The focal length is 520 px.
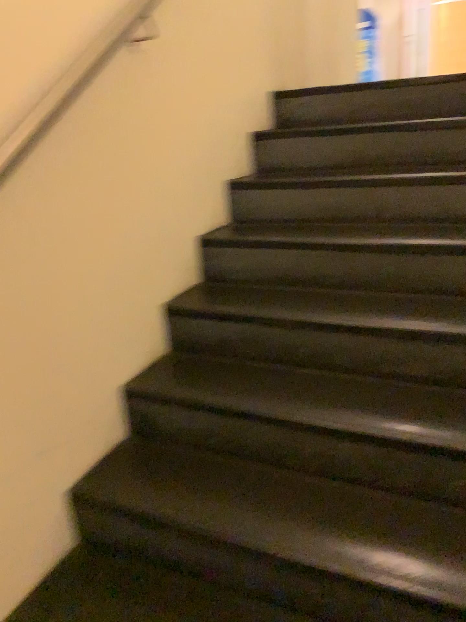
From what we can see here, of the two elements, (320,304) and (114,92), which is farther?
(320,304)

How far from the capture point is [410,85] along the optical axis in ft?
7.22

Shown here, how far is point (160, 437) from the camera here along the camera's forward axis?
155 cm

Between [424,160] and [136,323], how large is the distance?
4.28ft

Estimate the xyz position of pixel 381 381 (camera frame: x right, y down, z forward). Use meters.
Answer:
(0.42, 0.22, 1.46)

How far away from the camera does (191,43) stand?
1716 millimetres

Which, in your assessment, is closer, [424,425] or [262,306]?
[424,425]

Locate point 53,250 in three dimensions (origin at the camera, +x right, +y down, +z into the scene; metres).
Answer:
(-0.42, -0.13, 1.22)

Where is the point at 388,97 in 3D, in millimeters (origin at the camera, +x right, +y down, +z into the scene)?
(675, -892, 2227)

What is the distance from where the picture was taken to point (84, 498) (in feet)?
4.45

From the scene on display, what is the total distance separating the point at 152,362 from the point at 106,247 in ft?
1.42

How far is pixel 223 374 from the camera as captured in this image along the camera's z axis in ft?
5.20

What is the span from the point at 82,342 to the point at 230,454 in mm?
513

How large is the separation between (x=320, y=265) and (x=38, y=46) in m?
1.04

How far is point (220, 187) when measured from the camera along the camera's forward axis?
199 centimetres

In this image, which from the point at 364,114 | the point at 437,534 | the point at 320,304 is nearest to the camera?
the point at 437,534

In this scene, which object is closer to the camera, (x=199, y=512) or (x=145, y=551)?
(x=199, y=512)

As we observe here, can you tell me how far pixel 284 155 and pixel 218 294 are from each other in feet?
2.43

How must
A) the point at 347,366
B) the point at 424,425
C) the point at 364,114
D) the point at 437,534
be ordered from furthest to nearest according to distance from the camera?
the point at 364,114
the point at 347,366
the point at 424,425
the point at 437,534

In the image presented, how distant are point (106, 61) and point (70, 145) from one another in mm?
216

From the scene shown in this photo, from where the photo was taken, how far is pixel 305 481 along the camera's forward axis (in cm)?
133

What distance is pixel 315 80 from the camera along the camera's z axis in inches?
100

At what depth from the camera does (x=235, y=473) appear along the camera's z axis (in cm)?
138
